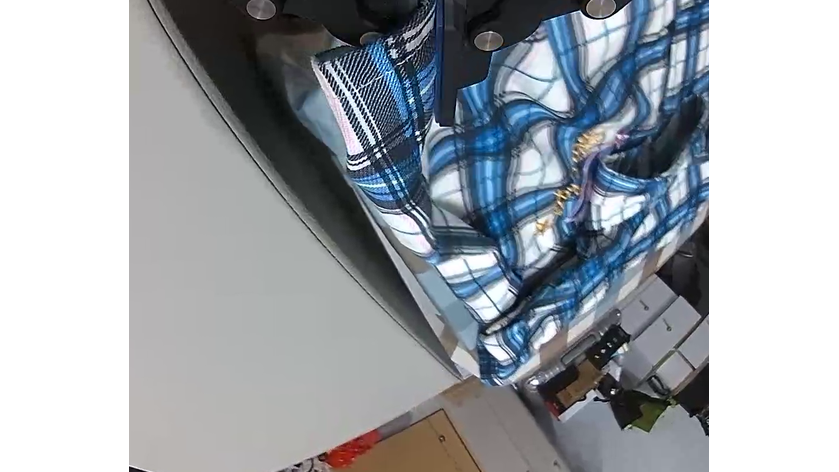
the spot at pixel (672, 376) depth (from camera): 1.22 metres
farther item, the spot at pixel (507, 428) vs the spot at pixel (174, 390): The spot at pixel (507, 428)
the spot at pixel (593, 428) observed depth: 1.56 metres
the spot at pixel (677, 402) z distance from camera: 1.21 metres
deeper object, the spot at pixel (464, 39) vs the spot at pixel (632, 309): The spot at pixel (632, 309)
